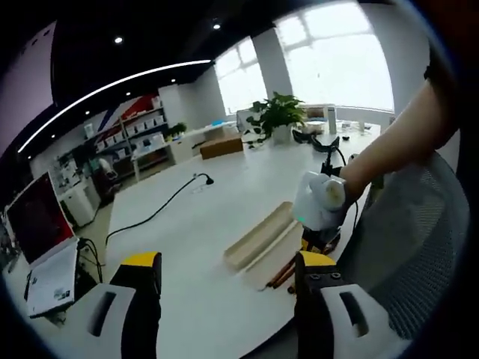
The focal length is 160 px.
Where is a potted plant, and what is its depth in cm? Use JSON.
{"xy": [280, 112], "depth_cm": 96.4}
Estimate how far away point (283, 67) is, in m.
2.312
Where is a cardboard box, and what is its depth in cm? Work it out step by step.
Position in the image: (230, 145)
Edges: (200, 152), (242, 142)
Size in the image = sqrt((242 - 200)^2 + (152 - 142)^2) = 43 px
Real size: about 30.5 cm
Distance = focal length * real size / size in the image = 160 * 30.5 / 43 = 113.5 cm
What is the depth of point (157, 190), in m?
0.816
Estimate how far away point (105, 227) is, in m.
2.097
